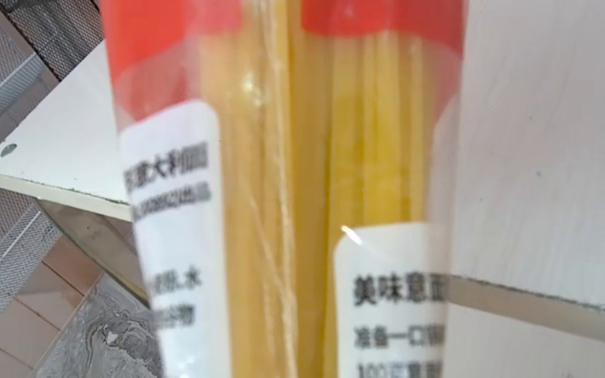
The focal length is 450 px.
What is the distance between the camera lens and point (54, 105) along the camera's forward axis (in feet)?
1.11

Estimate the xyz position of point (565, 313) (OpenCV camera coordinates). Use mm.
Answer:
(73, 33, 120)

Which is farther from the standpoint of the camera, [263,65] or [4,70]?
[4,70]

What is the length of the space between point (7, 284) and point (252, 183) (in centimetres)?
64.2

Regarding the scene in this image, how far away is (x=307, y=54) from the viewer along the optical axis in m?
0.07

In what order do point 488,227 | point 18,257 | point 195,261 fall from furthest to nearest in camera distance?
point 18,257 > point 488,227 > point 195,261

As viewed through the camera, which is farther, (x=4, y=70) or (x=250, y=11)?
(x=4, y=70)

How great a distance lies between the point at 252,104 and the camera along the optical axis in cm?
6.3

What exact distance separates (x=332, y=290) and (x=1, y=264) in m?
0.64

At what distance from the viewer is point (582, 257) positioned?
0.12m

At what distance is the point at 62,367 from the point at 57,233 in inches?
7.45

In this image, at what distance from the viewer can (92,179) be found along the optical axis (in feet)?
0.82

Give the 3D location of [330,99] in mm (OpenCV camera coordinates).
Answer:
(4, -11, 65)

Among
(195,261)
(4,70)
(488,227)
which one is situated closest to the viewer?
(195,261)

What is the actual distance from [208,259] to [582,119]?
15.3cm

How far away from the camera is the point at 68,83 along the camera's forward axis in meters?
0.36

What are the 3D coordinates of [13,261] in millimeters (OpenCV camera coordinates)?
(-376, 91, 579)

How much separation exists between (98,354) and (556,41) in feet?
2.17

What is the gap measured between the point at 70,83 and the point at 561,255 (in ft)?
1.16

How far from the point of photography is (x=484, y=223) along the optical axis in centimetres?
14.5

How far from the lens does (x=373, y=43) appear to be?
6.4 centimetres

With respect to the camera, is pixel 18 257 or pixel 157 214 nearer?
pixel 157 214

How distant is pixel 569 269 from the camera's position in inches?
4.89
